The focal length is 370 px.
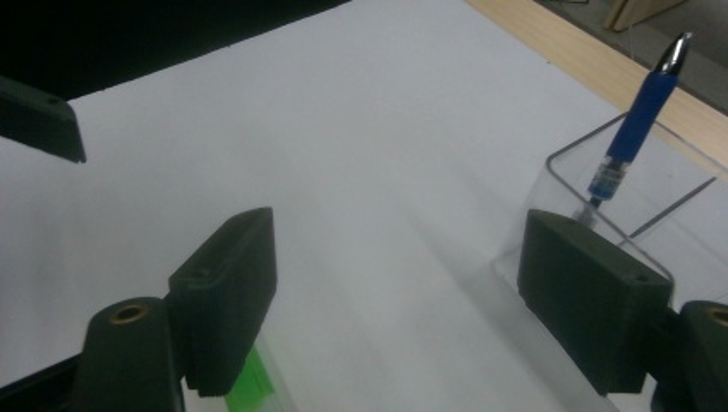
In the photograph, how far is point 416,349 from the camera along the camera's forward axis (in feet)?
0.709

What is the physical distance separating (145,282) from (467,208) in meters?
0.226

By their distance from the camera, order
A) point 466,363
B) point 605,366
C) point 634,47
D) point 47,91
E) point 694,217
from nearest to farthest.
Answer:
1. point 605,366
2. point 466,363
3. point 694,217
4. point 47,91
5. point 634,47

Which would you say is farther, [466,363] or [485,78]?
[485,78]

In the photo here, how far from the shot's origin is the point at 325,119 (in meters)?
0.323

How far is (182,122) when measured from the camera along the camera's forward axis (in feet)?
1.072

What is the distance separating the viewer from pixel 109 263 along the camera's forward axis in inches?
10.01

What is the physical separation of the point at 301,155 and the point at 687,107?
35.6 centimetres

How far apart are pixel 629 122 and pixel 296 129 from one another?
9.20 inches

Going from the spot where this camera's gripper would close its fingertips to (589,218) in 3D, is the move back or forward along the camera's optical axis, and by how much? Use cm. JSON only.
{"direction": "forward", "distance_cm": 3.6}

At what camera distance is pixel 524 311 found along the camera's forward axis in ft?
0.740

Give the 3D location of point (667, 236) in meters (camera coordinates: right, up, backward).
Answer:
(0.203, -0.020, -0.248)

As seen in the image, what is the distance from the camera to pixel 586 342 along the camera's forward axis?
0.238 ft

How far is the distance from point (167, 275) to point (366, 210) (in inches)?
5.58

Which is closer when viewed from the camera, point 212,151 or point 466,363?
point 466,363

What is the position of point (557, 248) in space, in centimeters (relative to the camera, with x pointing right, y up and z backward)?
(4.2, -0.9, -8.1)

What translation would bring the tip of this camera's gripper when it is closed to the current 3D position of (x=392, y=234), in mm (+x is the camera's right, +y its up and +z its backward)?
(11, -13, -146)

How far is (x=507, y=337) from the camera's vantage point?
0.714 feet

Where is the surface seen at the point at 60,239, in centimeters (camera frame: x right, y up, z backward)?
(-21.8, -2.4, -26.6)

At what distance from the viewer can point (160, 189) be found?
0.288 meters

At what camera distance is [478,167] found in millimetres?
288

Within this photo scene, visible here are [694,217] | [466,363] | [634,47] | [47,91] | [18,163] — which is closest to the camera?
[466,363]

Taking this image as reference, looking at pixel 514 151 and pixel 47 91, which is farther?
pixel 47 91

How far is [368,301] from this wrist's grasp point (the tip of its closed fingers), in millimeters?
132

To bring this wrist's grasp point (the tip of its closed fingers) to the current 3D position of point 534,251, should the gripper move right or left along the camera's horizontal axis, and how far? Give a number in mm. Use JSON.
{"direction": "right", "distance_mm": 32}

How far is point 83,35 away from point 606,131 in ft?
1.408

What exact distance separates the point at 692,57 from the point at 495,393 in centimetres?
180.4
